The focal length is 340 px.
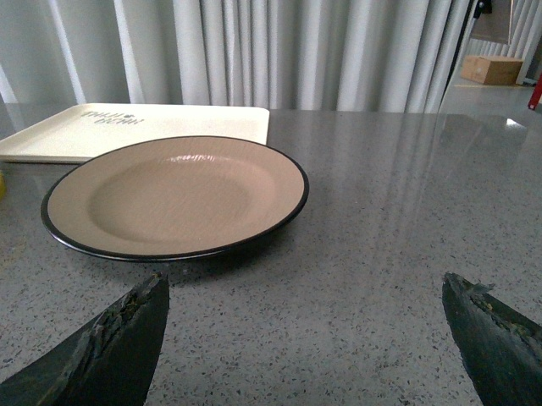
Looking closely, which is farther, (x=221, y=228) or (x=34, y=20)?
(x=34, y=20)

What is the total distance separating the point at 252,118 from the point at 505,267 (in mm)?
479

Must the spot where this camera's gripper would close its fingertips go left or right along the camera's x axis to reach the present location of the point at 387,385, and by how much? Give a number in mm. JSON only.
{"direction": "right", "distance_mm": 58}

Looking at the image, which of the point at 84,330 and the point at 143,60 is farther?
the point at 143,60

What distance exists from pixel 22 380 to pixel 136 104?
27.87 inches

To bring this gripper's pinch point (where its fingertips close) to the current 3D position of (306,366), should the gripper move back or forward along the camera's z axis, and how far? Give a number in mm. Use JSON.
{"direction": "forward", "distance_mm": 100}

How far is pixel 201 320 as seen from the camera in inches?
8.97

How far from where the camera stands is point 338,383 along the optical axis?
0.19 m

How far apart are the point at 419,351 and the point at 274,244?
0.469ft

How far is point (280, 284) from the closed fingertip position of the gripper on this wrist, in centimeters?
16.4

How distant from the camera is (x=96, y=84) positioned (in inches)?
27.72

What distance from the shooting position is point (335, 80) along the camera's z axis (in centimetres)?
72.6

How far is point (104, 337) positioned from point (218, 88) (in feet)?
2.27

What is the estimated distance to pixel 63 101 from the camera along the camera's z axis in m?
0.76

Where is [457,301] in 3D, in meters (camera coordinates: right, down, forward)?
(0.052, 0.026, 0.093)

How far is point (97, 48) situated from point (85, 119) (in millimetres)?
169

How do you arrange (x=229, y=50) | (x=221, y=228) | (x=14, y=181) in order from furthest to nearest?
(x=229, y=50)
(x=14, y=181)
(x=221, y=228)

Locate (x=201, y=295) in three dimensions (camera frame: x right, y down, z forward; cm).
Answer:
(-5.2, 6.5, 24.8)

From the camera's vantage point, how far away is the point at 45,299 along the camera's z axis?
24.1cm

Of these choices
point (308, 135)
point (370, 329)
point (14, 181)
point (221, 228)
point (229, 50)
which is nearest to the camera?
point (370, 329)

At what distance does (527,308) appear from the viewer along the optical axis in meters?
0.24

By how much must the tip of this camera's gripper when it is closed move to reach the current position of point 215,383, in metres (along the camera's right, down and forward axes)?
(-0.039, 0.078, 0.089)

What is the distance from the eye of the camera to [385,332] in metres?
0.22

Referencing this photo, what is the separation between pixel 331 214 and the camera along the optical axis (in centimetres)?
35.3

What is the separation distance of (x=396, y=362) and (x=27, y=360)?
0.22 meters

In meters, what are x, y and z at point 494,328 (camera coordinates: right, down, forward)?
(0.053, 0.029, 0.079)
